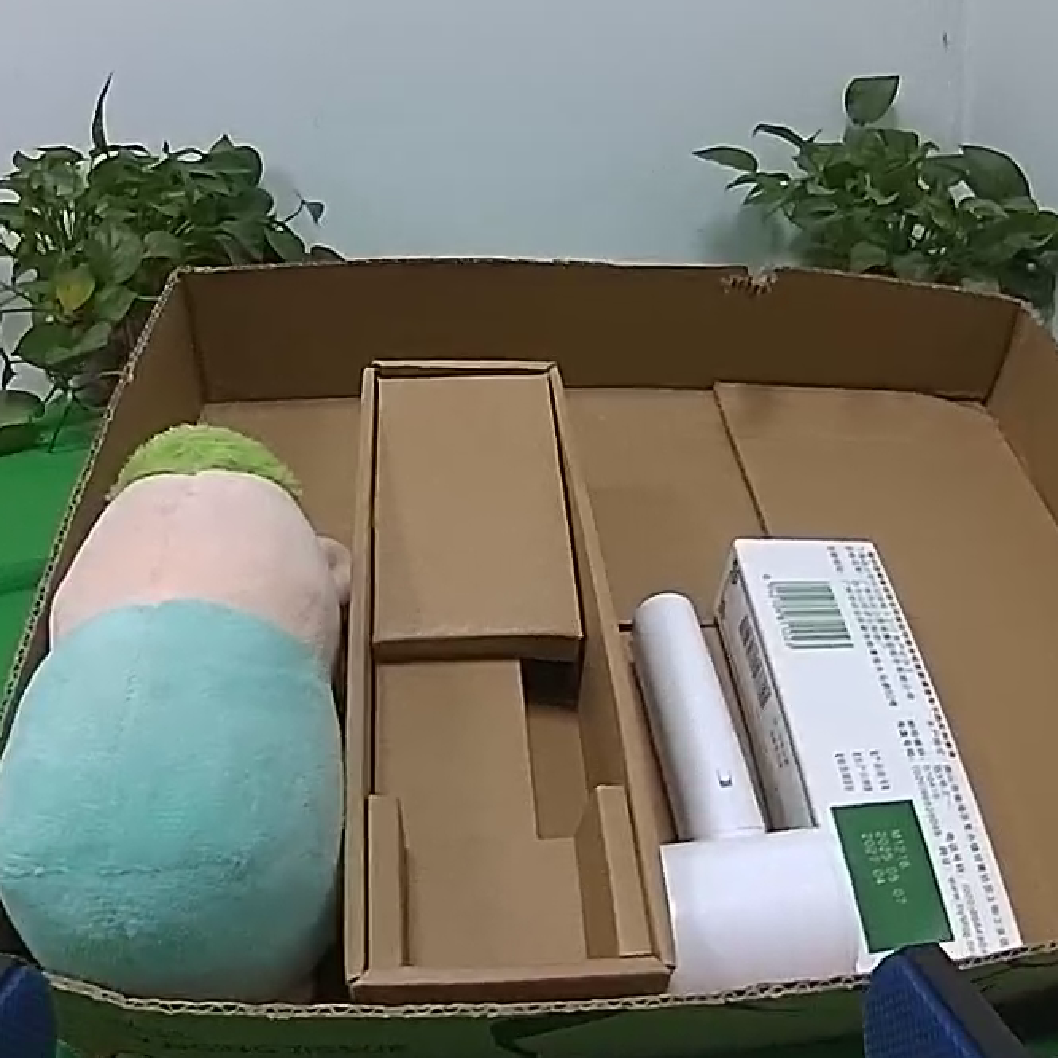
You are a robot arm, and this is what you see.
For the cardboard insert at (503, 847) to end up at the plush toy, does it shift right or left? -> left
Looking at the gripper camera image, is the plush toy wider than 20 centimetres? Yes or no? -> no
